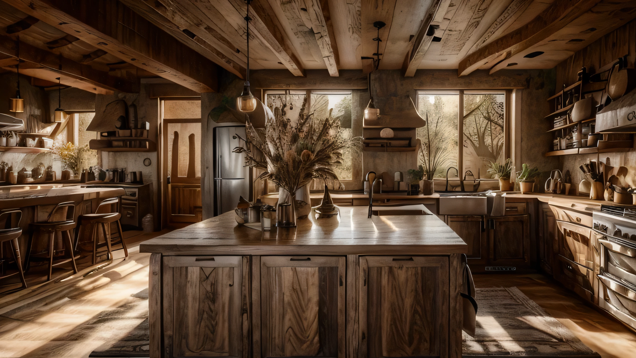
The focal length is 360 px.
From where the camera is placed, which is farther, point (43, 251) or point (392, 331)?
point (43, 251)

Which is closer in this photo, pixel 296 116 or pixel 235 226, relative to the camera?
pixel 235 226

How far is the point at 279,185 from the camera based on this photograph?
262 centimetres

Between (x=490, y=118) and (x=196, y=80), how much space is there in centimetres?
456

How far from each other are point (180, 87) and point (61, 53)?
6.43 ft

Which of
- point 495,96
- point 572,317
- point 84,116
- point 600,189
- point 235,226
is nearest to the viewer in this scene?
point 235,226

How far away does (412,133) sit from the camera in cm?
556

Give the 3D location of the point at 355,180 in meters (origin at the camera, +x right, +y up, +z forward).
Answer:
(0.61, -0.02, 5.87)

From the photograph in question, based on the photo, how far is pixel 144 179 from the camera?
7.33m

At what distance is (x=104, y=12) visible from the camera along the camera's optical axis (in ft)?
11.4

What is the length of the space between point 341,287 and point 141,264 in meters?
3.83

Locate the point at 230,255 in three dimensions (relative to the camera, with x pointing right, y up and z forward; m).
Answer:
(-0.48, -0.42, 1.98)

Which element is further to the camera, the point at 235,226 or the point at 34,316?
the point at 34,316

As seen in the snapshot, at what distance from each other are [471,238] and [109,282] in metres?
4.39

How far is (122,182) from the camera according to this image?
736 cm

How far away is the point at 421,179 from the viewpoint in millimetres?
5477

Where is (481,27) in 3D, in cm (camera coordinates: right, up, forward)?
(186, 171, 408)

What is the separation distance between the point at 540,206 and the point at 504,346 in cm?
262

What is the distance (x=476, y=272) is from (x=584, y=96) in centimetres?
256

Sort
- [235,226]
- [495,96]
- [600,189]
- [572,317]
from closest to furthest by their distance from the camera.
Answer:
[235,226] → [572,317] → [600,189] → [495,96]

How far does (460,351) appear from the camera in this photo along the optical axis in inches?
75.2

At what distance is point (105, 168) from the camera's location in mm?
7644

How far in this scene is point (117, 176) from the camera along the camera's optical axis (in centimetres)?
737
